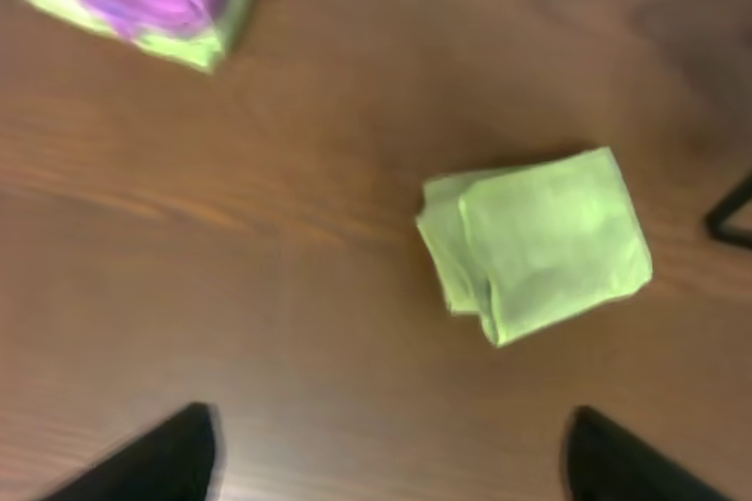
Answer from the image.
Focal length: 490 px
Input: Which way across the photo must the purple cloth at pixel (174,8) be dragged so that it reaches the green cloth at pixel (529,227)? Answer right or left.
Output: right
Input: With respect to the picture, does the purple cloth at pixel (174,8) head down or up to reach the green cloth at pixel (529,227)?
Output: down
